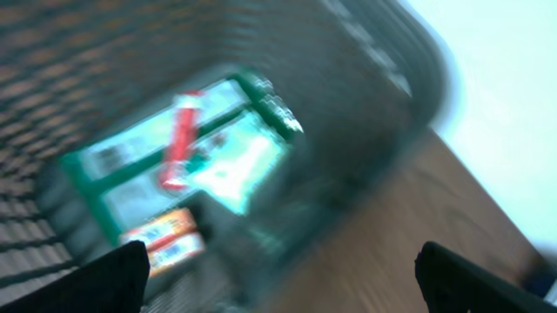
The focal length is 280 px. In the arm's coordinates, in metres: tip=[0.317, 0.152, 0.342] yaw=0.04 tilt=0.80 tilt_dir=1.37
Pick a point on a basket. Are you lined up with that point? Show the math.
Basket: pixel (96, 55)
Spot straight below the gripper: (223, 251)
Gap right in the image ≈ -0.153 m
Gap up in the image ≈ 0.193 m
Image right, in the arm's axes = (cos(yaw), sin(yaw)) = (cos(0.04), sin(0.04)) = (0.999, 0.040)
Image up, in the arm's axes = (-sin(yaw), cos(yaw)) = (-0.040, 0.999)
Move = gap right × image right + gap up × image up = -0.153 × (0.999, 0.040) + 0.193 × (-0.040, 0.999) = (-0.161, 0.187) m
New position = tip + move = (0.317, 0.152) + (-0.161, 0.187) = (0.156, 0.339) m
Length of the move = √((-0.161)² + 0.187²) = 0.247 m
Lined up (within 0.02 m)? 0.247 ≥ 0.02, so no
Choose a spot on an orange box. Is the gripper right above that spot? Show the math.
Orange box: pixel (169, 226)
Spot straight below the gripper: (223, 251)
Gap right in the image ≈ -0.070 m
Gap up in the image ≈ 0.028 m
Image right, in the arm's axes = (cos(yaw), sin(yaw)) = (cos(0.04), sin(0.04)) = (0.999, 0.040)
Image up, in the arm's axes = (-sin(yaw), cos(yaw)) = (-0.040, 0.999)
Move = gap right × image right + gap up × image up = -0.070 × (0.999, 0.040) + 0.028 × (-0.040, 0.999) = (-0.071, 0.025) m
New position = tip + move = (0.317, 0.152) + (-0.071, 0.025) = (0.246, 0.177) m
Length of the move = √((-0.071)² + 0.025²) = 0.075 m
Lined up (within 0.02 m)? 0.075 ≥ 0.02, so no
